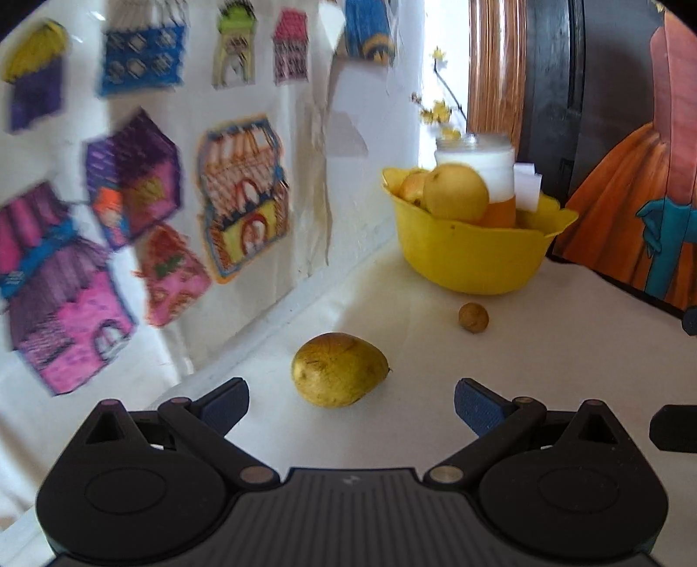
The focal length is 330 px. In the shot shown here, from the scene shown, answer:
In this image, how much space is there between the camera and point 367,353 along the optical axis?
0.215m

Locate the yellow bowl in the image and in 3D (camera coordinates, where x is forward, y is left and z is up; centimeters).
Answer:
[470,261], at (28.1, -10.9, 3.7)

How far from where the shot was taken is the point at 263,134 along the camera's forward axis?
7.86 inches

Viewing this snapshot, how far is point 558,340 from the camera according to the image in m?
0.273

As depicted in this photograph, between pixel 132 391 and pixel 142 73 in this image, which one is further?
pixel 132 391

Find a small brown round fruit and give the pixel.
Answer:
[473, 319]

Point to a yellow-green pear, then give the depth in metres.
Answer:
[339,376], 0.199 metres

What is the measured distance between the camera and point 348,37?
0.224 m

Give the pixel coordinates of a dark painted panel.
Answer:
(632, 174)

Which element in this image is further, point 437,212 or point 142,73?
point 437,212

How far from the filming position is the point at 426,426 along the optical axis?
212 millimetres

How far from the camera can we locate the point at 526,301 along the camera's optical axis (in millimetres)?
323

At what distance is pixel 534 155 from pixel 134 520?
27.59 inches

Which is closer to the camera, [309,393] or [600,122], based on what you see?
[309,393]

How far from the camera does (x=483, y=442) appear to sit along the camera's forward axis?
70 millimetres

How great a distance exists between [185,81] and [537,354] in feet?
1.122

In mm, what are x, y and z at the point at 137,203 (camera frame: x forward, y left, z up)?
(139, 115, 53)

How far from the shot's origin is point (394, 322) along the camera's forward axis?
30.1cm

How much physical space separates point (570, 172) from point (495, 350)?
1.553ft

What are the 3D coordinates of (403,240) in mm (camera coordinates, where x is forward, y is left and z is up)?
(335, -54, 66)

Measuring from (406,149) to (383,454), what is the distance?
352mm
